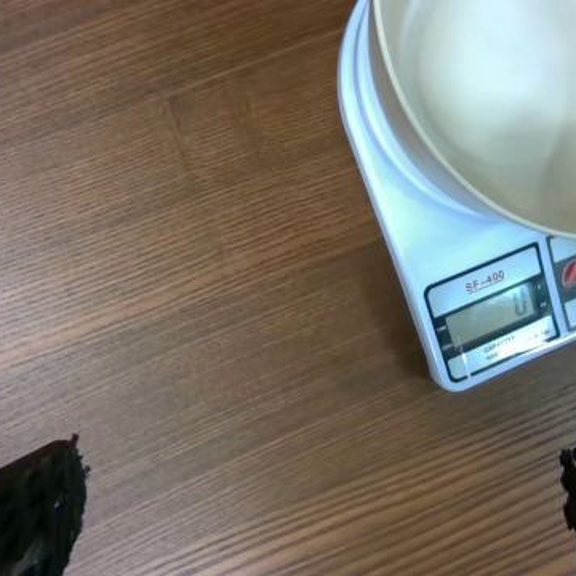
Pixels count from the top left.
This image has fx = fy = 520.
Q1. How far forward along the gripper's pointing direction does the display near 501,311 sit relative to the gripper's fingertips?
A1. I'd say 17.1 centimetres.

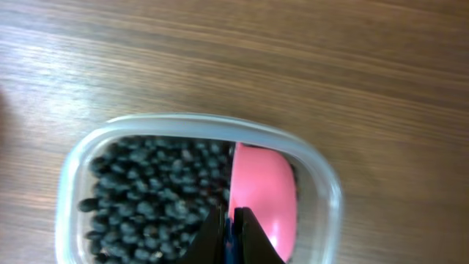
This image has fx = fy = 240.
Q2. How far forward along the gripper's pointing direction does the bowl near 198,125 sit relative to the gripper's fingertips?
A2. I'd say 5.2 centimetres.

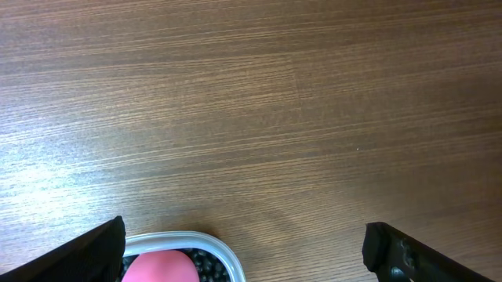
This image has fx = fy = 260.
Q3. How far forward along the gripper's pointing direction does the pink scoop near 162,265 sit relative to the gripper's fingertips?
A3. I'd say 7.0 centimetres.

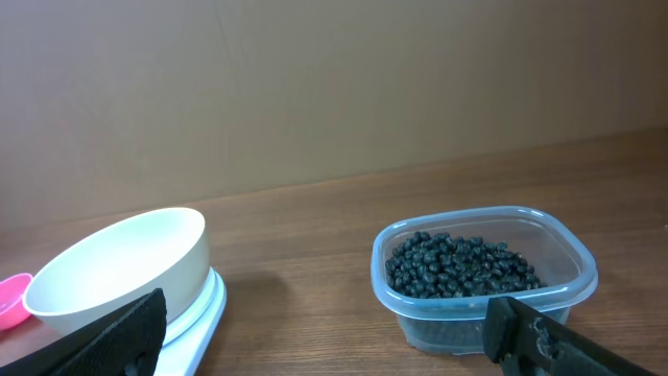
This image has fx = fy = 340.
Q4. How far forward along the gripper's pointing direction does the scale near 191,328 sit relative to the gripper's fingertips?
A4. I'd say 16.6 centimetres.

